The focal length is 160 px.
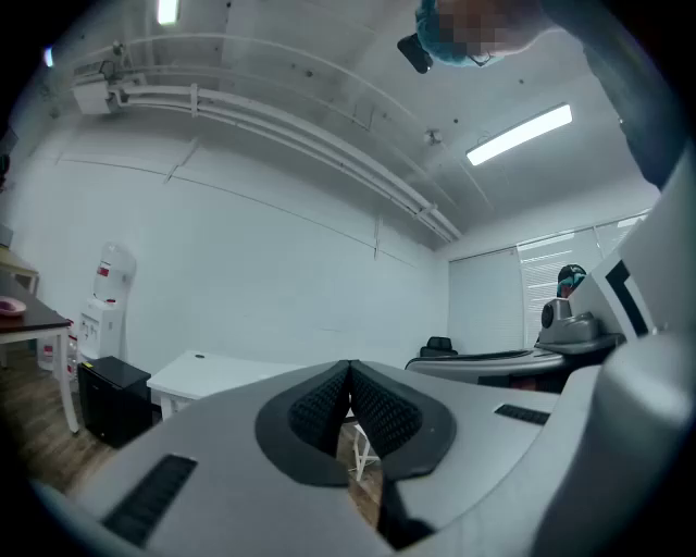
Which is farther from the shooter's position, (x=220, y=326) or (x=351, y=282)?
(x=351, y=282)

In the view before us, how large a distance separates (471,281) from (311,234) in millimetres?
2377

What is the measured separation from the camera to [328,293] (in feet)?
5.612

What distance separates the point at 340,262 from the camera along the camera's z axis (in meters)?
1.838

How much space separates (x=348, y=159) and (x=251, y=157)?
3.681ft

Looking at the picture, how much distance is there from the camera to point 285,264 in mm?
1526

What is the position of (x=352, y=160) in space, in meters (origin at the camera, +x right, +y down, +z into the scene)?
(0.058, -1.318, 1.574)

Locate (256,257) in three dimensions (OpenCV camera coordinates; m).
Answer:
(-0.844, -0.210, 1.395)

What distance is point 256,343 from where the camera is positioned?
128.2 cm

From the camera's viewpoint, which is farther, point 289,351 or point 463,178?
point 463,178

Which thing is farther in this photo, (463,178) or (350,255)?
(463,178)

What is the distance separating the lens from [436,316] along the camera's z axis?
8.140 ft

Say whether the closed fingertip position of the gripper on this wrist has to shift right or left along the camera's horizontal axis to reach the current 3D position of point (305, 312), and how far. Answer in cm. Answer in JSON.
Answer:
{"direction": "left", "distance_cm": 42.2}

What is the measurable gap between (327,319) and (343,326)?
0.647ft

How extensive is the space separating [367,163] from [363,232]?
833 mm

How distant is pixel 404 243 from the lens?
2473 mm

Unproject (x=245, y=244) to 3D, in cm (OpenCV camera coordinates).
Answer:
(-94.6, -33.1, 135.9)

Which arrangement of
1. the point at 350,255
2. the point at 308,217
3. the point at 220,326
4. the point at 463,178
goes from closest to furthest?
the point at 220,326 → the point at 308,217 → the point at 350,255 → the point at 463,178

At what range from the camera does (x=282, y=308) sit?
1.451 m

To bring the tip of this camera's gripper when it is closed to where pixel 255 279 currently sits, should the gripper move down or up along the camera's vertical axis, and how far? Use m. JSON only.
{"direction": "up", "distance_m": 0.062}

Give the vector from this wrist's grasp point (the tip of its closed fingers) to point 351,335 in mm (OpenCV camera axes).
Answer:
(38, 564, 1652)

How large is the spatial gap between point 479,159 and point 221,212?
262.4 cm

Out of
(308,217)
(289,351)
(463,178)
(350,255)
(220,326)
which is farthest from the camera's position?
(463,178)

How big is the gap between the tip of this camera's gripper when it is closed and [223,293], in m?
1.539

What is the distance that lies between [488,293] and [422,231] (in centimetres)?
154.5

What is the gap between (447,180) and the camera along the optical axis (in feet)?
7.832

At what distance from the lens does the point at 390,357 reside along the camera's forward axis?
1982 mm
